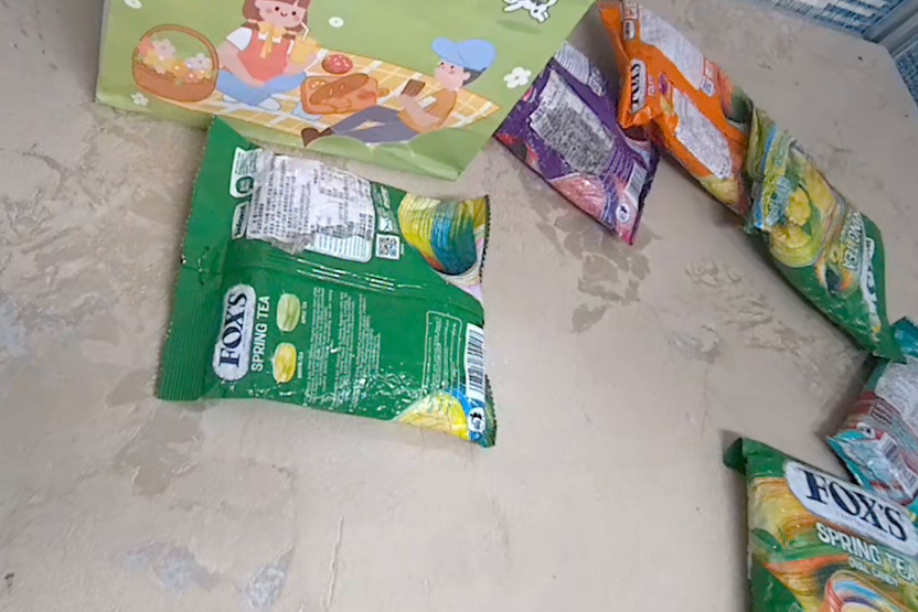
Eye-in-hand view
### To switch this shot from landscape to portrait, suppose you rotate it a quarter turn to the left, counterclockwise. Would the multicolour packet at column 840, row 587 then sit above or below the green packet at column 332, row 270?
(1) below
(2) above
(2) above

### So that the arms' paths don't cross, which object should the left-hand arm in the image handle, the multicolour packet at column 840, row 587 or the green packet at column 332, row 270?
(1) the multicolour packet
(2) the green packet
(2) the green packet

